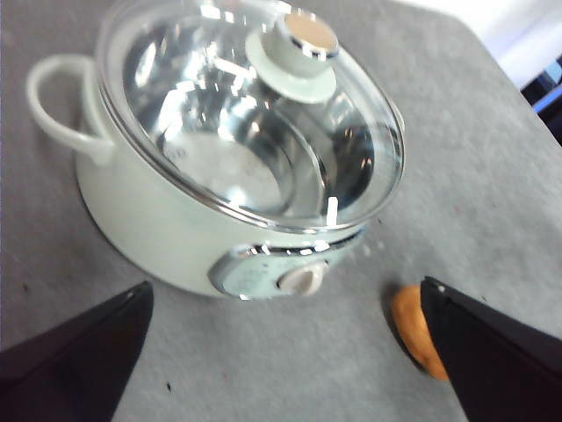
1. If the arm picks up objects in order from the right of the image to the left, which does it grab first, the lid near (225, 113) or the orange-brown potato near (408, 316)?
the orange-brown potato
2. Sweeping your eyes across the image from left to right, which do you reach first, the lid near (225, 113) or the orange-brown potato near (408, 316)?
the lid
